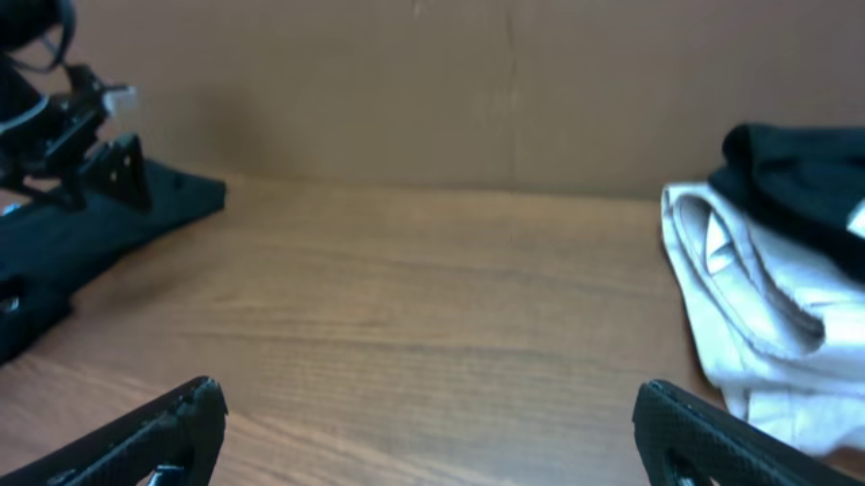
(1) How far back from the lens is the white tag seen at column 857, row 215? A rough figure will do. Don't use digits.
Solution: twenty-eight centimetres
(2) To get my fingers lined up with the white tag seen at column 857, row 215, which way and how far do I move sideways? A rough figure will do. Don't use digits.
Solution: twenty-seven centimetres right
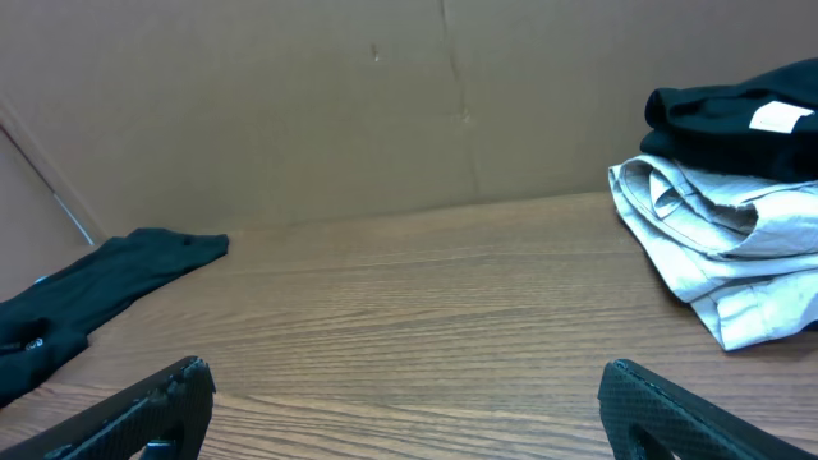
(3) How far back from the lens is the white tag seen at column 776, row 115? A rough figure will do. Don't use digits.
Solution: thirty centimetres
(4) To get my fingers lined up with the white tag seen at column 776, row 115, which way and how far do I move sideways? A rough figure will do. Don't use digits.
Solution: twenty-seven centimetres right
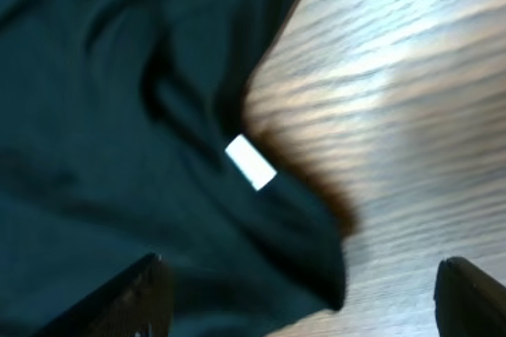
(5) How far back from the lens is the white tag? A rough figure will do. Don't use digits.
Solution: twenty-four centimetres
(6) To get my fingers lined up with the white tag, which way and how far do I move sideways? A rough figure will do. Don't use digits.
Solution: three centimetres left
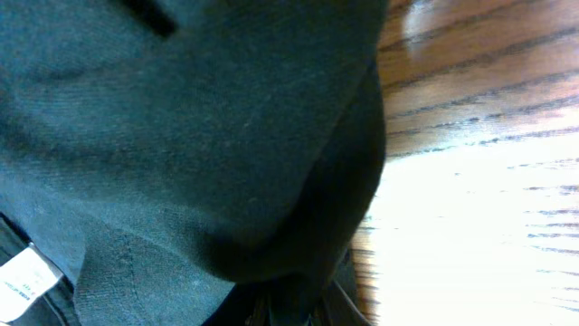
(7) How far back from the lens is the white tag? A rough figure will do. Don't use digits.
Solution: seventeen centimetres
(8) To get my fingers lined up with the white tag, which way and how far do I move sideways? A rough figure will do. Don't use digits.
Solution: fifteen centimetres left
